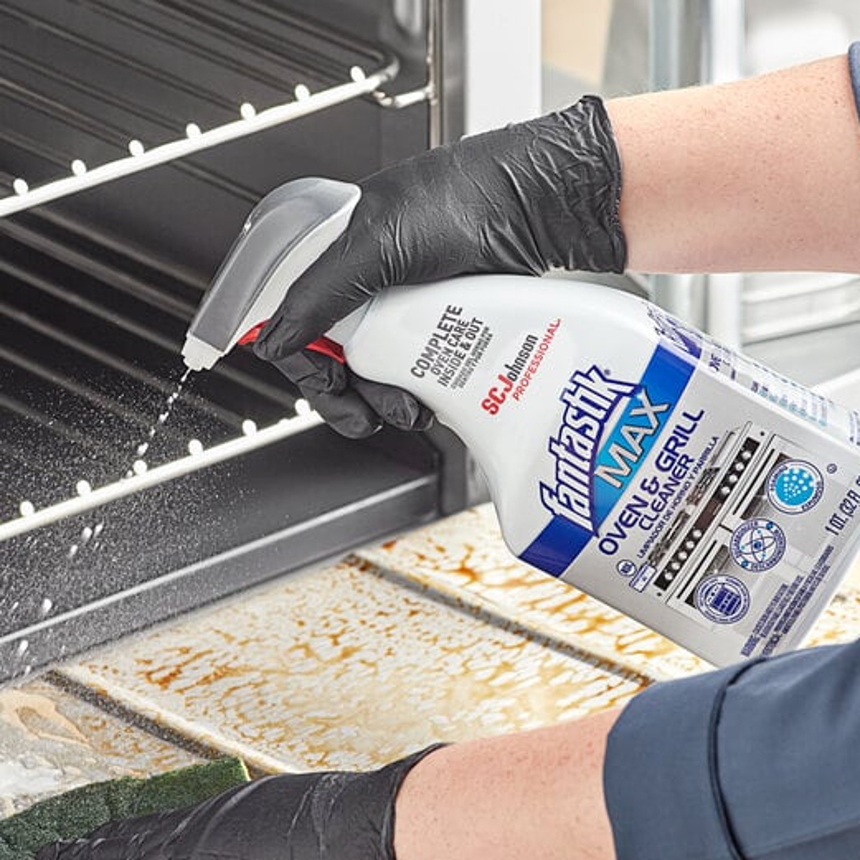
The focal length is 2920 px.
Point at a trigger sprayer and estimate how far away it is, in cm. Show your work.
Pixel: (600, 431)
Edges: (238, 238), (847, 565)
Span in the image = sqrt((847 - 238)**2 + (565 - 238)**2) = 691 px
True span ~ 28.5 cm
Distance = focal length * true span / span in the image = 2920 * 28.5 / 691 = 120.4 cm
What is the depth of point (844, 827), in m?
0.99
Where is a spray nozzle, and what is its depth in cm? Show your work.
Pixel: (268, 264)
Edges: (189, 367), (334, 180)
Span in the image = sqrt((334 - 189)**2 + (367 - 180)**2) = 237 px
True span ~ 9.7 cm
Distance = focal length * true span / span in the image = 2920 * 9.7 / 237 = 119.5 cm
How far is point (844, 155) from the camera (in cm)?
125.0
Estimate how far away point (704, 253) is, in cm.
128.6
